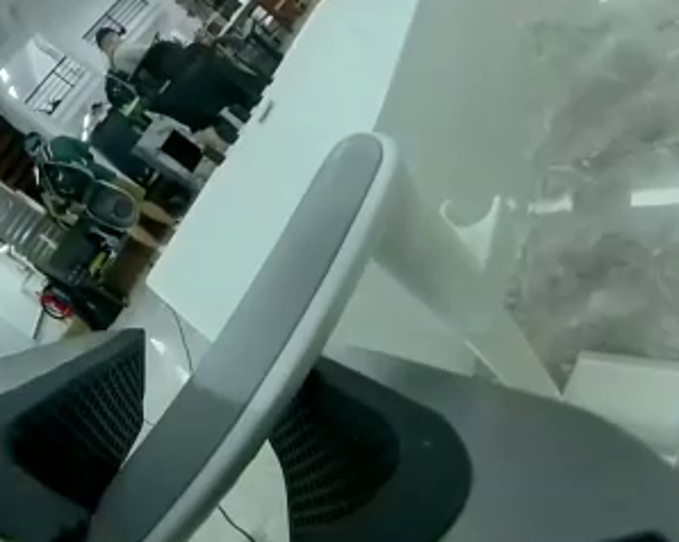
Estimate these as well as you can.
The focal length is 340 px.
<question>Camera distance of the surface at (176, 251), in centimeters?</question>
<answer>95.1 centimeters</answer>
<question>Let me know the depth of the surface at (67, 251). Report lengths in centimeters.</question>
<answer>266.4 centimeters</answer>
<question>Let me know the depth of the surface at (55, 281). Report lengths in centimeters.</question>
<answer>270.1 centimeters</answer>
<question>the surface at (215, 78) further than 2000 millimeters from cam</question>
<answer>Nope</answer>
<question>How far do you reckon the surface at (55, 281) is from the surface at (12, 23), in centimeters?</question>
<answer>279.7 centimeters</answer>
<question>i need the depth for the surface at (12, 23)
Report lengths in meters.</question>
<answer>1.711 meters</answer>
